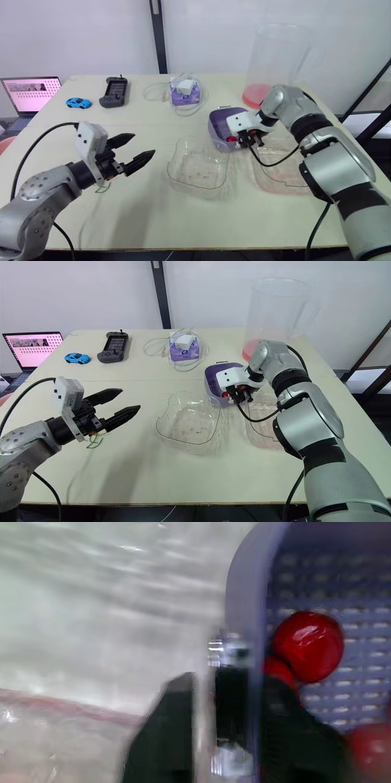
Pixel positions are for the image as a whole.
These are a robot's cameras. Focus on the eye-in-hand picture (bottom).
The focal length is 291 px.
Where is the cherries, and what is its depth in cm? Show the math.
Pixel: (307, 645)
Edges: (287, 618), (334, 670)
Apparent size = √((334 − 287)² + (670 − 618)²) = 70 px
Physical size ≈ 2.9 cm
Distance = focal length × physical size ÷ apparent size = 291 × 2.9 ÷ 70 = 12.1 cm
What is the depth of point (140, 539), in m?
0.119
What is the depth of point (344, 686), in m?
0.142
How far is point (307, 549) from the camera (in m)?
0.120
